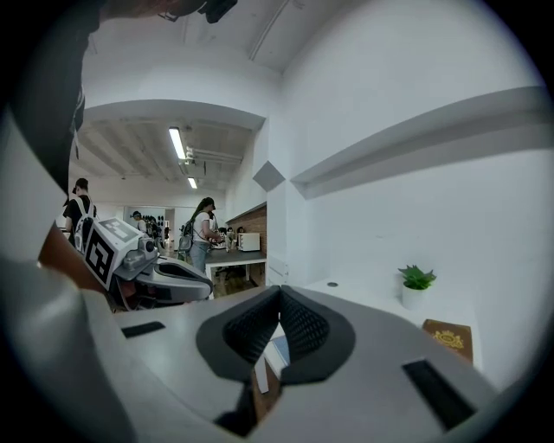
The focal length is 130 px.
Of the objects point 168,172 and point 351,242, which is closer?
point 351,242

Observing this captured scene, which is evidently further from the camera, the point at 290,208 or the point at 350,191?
the point at 290,208

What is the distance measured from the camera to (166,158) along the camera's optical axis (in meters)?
3.468

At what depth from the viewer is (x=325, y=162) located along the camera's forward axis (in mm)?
706

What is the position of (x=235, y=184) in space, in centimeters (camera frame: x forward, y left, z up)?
(363.8, 127.2, 103.2)

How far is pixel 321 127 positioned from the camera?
0.688 meters

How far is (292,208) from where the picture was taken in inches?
39.74

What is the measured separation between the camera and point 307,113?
0.796 meters

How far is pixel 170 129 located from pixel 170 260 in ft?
9.970

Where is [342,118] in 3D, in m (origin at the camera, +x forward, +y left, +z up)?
(0.546, -0.335, 0.533)

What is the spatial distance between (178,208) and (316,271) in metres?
5.943

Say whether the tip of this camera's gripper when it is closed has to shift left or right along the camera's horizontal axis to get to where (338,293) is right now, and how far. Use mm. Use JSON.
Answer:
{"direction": "right", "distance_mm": 310}

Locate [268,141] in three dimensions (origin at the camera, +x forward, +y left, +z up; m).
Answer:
(0.969, 0.080, 0.641)

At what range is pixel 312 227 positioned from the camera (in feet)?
3.250

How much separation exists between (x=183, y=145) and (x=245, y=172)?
166.9cm

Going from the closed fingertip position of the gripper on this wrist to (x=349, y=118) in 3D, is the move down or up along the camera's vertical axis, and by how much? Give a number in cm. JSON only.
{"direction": "up", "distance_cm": 56.0}

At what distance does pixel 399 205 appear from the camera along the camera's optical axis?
18.24 inches

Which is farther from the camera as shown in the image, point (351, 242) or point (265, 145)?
point (265, 145)

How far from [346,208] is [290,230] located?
436mm

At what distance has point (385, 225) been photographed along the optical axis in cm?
52.4

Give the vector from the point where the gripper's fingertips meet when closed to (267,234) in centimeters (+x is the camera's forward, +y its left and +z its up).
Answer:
(118.9, 10.0, -8.8)

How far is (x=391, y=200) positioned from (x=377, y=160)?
0.720ft

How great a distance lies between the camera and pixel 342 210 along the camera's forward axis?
29.84 inches

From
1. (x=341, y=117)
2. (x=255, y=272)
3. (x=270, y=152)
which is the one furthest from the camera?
(x=255, y=272)

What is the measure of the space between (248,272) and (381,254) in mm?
2544

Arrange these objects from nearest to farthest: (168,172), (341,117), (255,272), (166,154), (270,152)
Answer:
1. (341,117)
2. (270,152)
3. (255,272)
4. (166,154)
5. (168,172)

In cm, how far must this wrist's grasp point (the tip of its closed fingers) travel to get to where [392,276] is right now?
68.5
